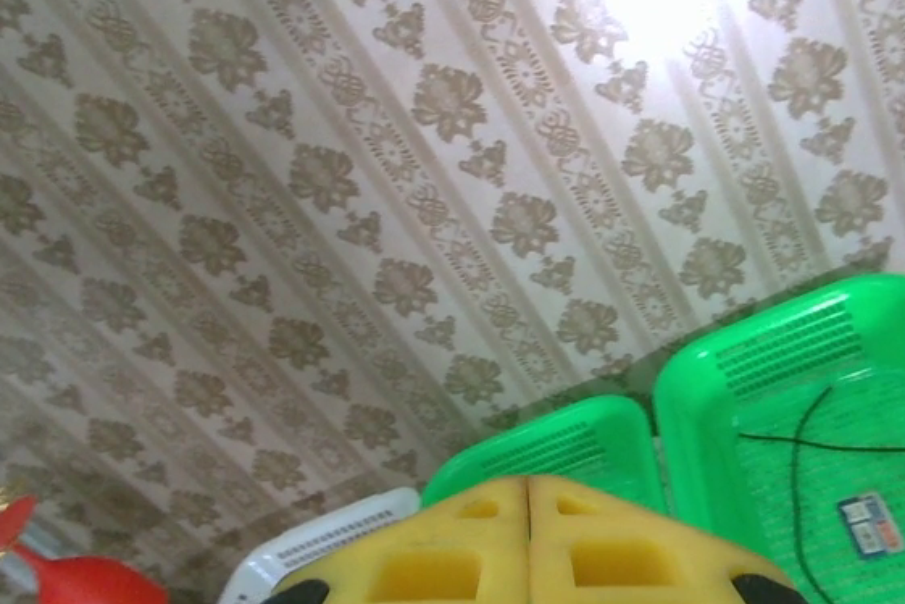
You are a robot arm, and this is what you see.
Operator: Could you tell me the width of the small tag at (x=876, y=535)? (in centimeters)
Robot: 3.4 cm
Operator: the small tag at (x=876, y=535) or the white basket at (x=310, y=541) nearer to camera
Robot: the small tag
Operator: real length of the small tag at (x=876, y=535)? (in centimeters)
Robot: 4.9 cm
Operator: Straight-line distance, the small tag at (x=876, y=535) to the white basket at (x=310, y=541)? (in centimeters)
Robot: 58.3 cm
